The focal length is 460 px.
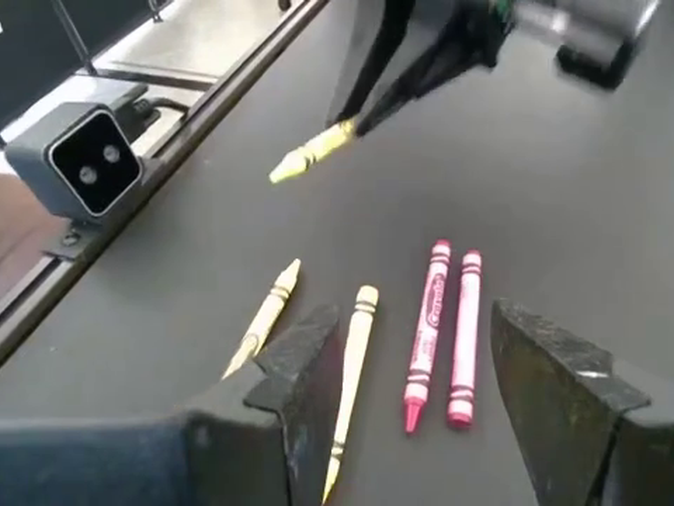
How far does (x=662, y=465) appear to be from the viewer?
0.050 meters

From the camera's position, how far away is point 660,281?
7.83 inches

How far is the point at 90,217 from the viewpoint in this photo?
243 mm

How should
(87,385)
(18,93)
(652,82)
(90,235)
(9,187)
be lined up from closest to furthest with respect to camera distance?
(87,385), (90,235), (652,82), (9,187), (18,93)

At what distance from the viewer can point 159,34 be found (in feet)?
7.054

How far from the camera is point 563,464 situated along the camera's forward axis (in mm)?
72

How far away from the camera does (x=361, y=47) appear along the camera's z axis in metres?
0.206

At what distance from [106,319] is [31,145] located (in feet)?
0.281

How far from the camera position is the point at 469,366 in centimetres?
17.8

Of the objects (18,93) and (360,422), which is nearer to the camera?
(360,422)

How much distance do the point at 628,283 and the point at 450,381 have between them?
98 mm

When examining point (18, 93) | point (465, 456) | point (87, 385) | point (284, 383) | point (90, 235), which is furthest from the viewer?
point (18, 93)

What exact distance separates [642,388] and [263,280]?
18.2 cm

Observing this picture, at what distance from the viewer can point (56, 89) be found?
6.204 ft

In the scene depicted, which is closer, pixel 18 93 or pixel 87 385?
pixel 87 385

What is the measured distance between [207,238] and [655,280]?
0.731ft

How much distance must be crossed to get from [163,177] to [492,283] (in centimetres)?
20.3

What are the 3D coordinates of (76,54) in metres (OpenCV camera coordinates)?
(-1.032, -0.791, 1.899)

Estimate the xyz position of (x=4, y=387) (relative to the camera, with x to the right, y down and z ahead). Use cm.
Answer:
(-14.0, 5.7, 20.6)

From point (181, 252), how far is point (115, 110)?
87 mm

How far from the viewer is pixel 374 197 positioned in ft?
0.841

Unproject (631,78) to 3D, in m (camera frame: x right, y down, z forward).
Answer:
(0.209, -0.124, 0.306)

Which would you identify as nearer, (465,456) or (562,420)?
(562,420)
